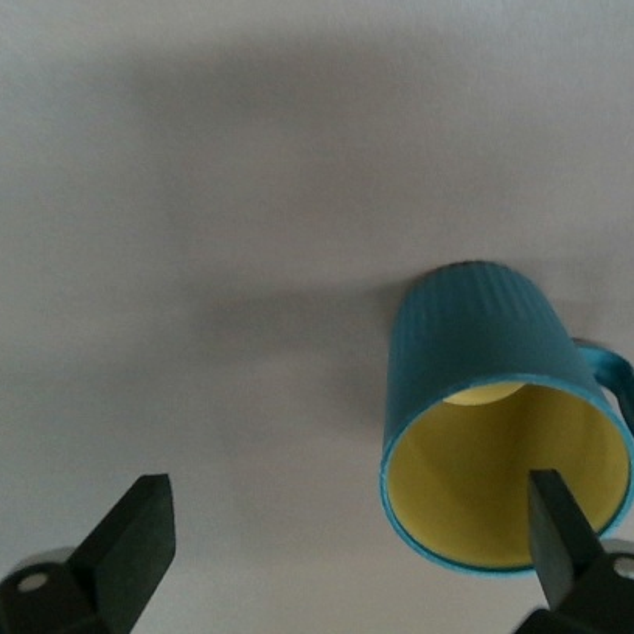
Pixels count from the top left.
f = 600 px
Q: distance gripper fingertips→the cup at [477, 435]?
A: Around 116mm, I'd say.
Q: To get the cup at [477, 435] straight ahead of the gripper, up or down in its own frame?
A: Shift down.
